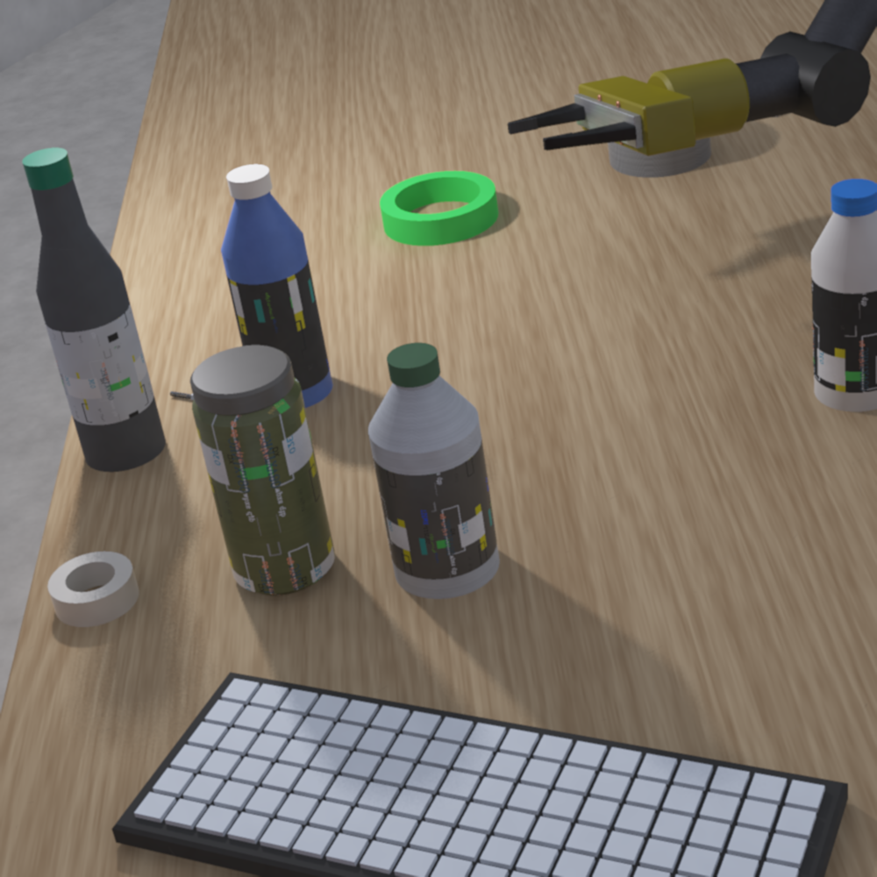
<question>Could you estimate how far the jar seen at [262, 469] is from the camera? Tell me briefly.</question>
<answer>Along the camera's viewing axis, the jar seen at [262, 469] is 1.02 m out.</answer>
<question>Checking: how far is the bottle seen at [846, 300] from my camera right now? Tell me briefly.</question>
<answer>The bottle seen at [846, 300] sits 1.12 m from the camera.</answer>
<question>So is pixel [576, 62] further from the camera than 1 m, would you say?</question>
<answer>yep</answer>
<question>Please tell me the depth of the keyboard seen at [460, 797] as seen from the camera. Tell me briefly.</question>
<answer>The distance between the lens and the keyboard seen at [460, 797] is 0.88 m.</answer>
